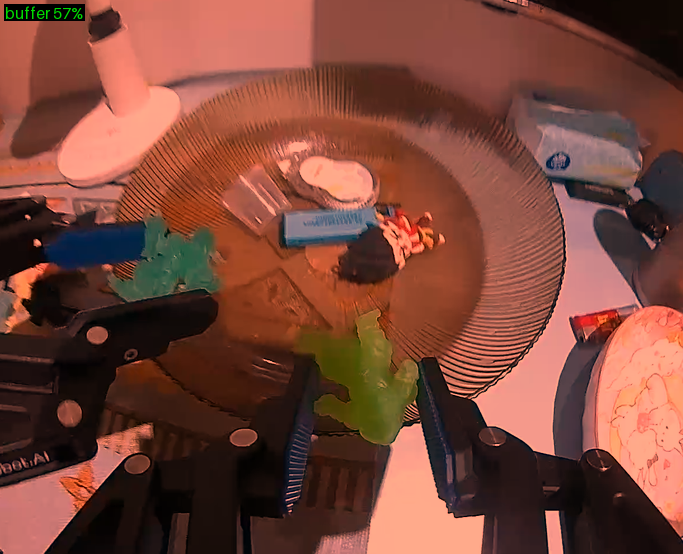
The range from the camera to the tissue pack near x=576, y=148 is 268 millimeters.
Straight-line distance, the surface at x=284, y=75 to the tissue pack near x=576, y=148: 266 millimeters.
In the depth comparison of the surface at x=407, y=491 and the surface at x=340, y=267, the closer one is the surface at x=407, y=491.
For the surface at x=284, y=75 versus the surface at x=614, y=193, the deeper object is the surface at x=614, y=193.
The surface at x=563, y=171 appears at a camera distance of 286 millimeters.
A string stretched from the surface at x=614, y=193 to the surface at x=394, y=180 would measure 246 millimeters.
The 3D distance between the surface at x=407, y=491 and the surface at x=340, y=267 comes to 151 millimeters.
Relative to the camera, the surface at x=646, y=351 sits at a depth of 210 millimeters.
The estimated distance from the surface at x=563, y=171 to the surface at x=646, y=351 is 183 millimeters.
